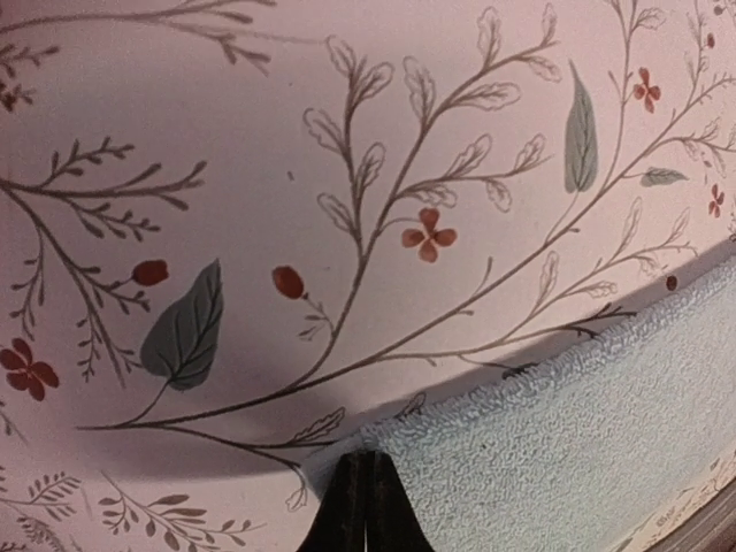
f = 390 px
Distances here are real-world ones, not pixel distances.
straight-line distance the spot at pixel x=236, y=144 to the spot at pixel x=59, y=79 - 5 cm.
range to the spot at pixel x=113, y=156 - 7 cm.
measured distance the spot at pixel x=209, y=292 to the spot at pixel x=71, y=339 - 4 cm.
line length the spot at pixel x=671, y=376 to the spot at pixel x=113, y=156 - 20 cm.
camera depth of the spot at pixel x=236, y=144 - 7 cm.
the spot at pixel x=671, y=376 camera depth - 12 cm.
